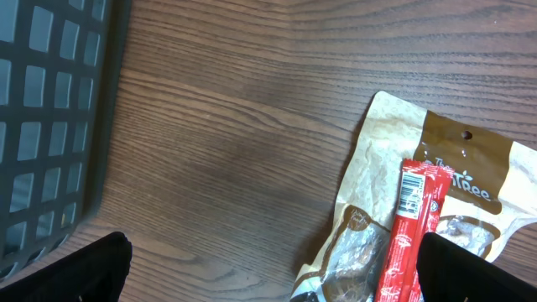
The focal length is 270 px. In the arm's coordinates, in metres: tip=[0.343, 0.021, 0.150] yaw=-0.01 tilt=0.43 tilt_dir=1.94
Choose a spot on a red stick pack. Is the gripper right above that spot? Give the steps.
Red stick pack: pixel (425, 179)
Going straight down, the gripper lands at: (296, 179)
Gap right in the image ≈ 0.097 m
Gap up in the image ≈ 0.009 m
Image right, in the arm's axes = (cos(yaw), sin(yaw)) = (cos(-0.01), sin(-0.01)) = (1.000, -0.010)
Image up, in the arm's axes = (-sin(yaw), cos(yaw)) = (0.010, 1.000)
Move = gap right × image right + gap up × image up = 0.097 × (1.000, -0.010) + 0.009 × (0.010, 1.000) = (0.097, 0.008) m
New position = tip + move = (0.343, 0.021) + (0.097, 0.008) = (0.440, 0.029) m
Length of the move = √(0.097² + 0.008²) = 0.097 m
Lined up (within 0.02 m)? 0.097 ≥ 0.02, so no
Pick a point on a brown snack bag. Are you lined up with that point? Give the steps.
Brown snack bag: pixel (489, 208)
Going straight down, the gripper lands at: (296, 179)
Gap right in the image ≈ 0.148 m
Gap up in the image ≈ -0.014 m
Image right, in the arm's axes = (cos(yaw), sin(yaw)) = (cos(-0.01), sin(-0.01)) = (1.000, -0.010)
Image up, in the arm's axes = (-sin(yaw), cos(yaw)) = (0.010, 1.000)
Move = gap right × image right + gap up × image up = 0.148 × (1.000, -0.010) + (-0.014) × (0.010, 1.000) = (0.148, -0.015) m
New position = tip + move = (0.343, 0.021) + (0.148, -0.015) = (0.491, 0.006) m
Length of the move = √(0.148² + (-0.015)²) = 0.149 m
Lined up (within 0.02 m)? 0.149 ≥ 0.02, so no
